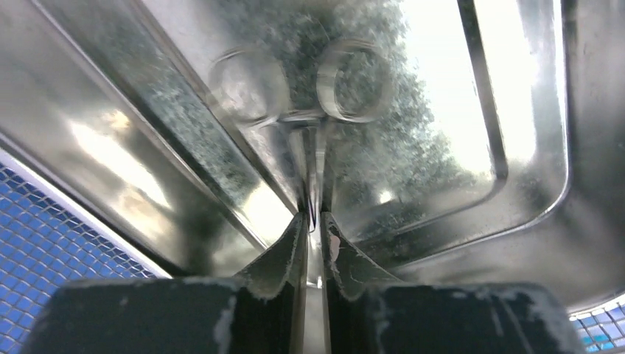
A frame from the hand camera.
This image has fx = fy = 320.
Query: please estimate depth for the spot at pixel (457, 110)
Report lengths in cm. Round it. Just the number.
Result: 12
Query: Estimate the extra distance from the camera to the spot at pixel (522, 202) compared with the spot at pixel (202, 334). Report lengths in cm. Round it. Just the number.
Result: 12
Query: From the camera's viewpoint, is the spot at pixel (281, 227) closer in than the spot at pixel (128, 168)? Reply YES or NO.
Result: NO
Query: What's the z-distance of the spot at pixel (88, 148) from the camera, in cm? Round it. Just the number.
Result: 13
